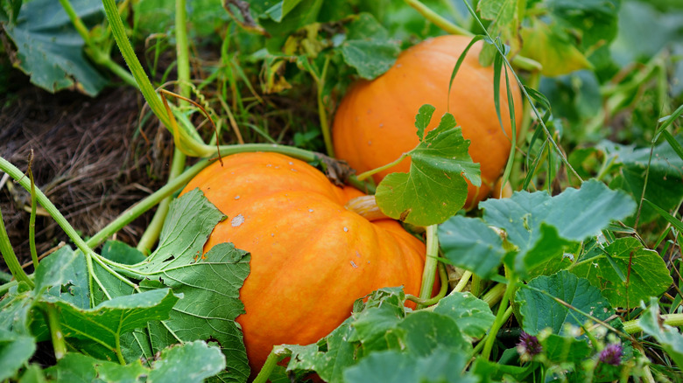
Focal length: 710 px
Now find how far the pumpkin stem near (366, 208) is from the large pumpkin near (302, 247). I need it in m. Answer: Approximately 0.14 m.
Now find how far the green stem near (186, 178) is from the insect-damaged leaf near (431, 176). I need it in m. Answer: Approximately 0.32 m.
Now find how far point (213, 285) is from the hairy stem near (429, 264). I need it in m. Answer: Approximately 0.25 m.
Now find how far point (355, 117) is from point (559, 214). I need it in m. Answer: Approximately 0.41 m.
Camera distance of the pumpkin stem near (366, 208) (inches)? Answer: Approximately 35 in.
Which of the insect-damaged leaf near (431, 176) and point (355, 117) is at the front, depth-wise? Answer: The insect-damaged leaf near (431, 176).
